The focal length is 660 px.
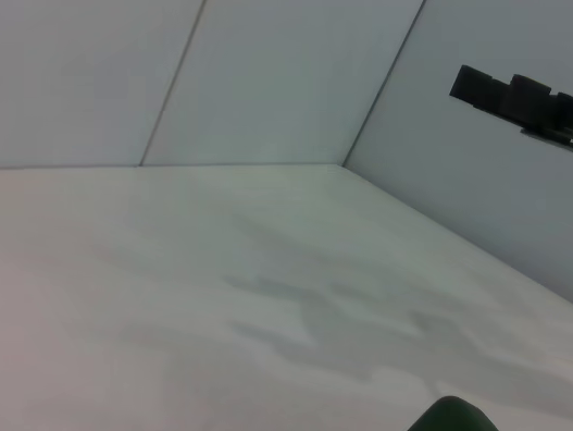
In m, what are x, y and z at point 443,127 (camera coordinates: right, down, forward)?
(0.191, -0.107, 0.803)

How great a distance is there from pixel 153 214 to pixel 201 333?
13.7 centimetres

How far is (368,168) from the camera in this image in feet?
2.798

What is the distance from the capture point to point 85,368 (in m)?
0.297

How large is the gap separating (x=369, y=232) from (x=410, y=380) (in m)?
0.255

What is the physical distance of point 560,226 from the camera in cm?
75.2

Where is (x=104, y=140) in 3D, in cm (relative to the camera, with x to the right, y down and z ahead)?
(-13.4, -5.5, 49.0)

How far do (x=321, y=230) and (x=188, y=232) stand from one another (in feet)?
0.538

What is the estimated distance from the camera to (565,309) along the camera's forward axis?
71.7 centimetres

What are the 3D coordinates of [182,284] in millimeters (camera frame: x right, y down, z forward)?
(-63, 42, 400)

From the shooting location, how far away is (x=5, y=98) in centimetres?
40.4

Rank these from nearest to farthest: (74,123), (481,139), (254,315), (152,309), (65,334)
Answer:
1. (65,334)
2. (152,309)
3. (254,315)
4. (74,123)
5. (481,139)

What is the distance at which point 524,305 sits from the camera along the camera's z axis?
2.179 feet

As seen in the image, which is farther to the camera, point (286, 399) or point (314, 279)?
point (314, 279)

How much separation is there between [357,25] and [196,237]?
0.339 metres

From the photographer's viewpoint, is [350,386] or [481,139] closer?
[350,386]

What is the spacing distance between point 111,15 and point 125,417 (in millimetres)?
264

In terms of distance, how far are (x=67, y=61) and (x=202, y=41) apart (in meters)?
0.121

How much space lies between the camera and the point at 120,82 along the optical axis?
1.539ft

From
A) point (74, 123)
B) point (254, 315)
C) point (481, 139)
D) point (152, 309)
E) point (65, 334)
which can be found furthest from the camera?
point (481, 139)

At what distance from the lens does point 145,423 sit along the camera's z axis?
0.927 feet

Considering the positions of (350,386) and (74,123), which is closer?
(350,386)

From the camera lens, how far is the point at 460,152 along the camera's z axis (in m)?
0.797
